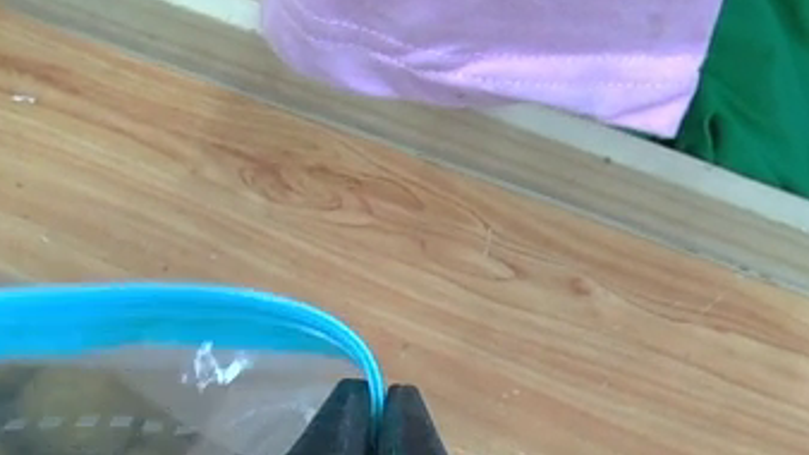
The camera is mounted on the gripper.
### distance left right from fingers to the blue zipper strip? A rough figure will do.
left by 2 inches

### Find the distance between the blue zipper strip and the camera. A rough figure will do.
7 inches

